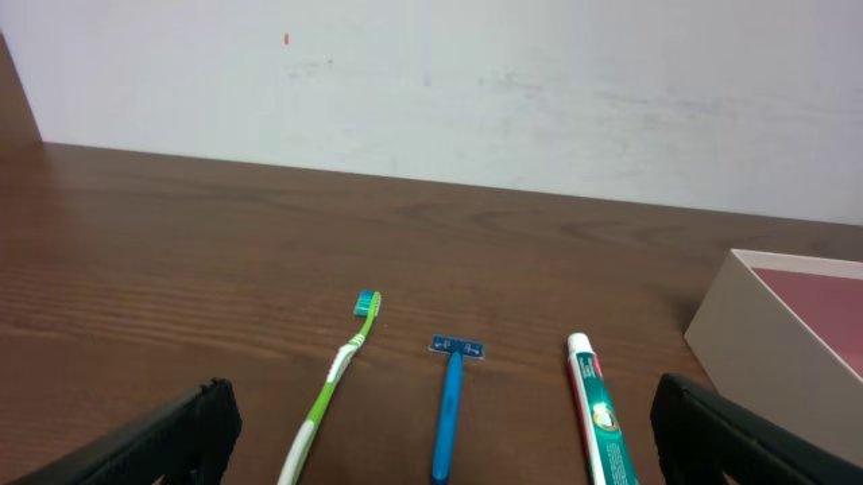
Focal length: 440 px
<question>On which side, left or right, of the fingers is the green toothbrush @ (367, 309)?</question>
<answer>Confirmed: left.</answer>
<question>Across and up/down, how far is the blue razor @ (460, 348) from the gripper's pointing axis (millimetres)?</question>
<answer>The alignment correction needed for the blue razor @ (460, 348) in the tool frame is 19 mm to the right and 145 mm down.</answer>
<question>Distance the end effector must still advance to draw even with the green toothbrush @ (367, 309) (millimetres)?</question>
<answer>Around 228 mm to go.</answer>
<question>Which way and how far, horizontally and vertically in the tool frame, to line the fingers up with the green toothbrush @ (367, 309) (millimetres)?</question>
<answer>Shift 56 mm to the left and 134 mm down.</answer>
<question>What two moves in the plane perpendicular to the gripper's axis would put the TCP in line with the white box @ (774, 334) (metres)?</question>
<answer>In the tool frame, pointing the fingers straight at the white box @ (774, 334) calls for a shift of 0.220 m to the right and 0.104 m down.</answer>
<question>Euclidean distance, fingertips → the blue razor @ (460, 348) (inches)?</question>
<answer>9.5 in, roughly.</answer>
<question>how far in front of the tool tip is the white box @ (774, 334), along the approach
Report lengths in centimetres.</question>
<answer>About 15.6 cm, forward only.</answer>
